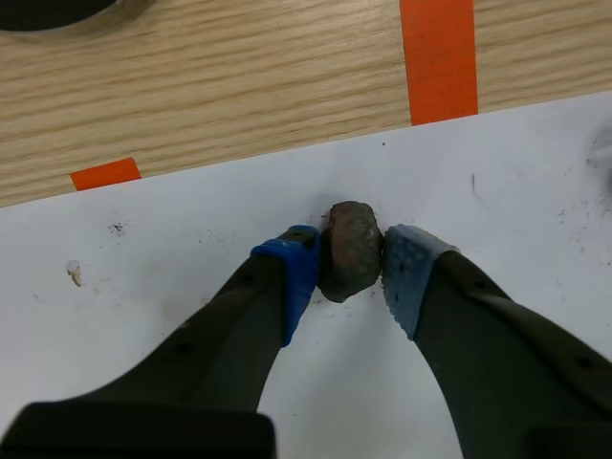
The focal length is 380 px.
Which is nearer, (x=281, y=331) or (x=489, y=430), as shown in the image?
(x=489, y=430)

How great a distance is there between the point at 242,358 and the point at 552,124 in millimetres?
111

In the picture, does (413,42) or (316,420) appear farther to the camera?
(316,420)

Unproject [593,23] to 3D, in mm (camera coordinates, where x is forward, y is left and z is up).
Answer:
(105, -80, 60)

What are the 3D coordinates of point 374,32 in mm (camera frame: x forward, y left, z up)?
(102, -18, 56)

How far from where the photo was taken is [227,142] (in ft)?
0.36

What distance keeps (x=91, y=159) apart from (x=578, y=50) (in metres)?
0.14

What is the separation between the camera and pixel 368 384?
0.14m

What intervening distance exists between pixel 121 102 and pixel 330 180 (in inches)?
2.47

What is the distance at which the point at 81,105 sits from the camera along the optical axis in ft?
0.34

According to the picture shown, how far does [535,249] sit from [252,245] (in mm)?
94

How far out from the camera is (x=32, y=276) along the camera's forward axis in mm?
118

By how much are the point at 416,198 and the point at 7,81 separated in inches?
4.73

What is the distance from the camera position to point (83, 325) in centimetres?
12.4

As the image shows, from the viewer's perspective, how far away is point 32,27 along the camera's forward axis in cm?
8.6

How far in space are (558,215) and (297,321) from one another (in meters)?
0.09

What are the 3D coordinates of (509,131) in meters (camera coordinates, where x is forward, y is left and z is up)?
(0.112, -0.060, 0.032)

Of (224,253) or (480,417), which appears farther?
(224,253)

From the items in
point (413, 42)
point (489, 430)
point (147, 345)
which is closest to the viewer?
point (489, 430)

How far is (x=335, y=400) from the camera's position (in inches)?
5.49

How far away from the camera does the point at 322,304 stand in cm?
12.7

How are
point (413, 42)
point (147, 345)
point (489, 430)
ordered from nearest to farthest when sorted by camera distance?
point (489, 430)
point (413, 42)
point (147, 345)

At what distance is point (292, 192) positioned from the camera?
0.11m
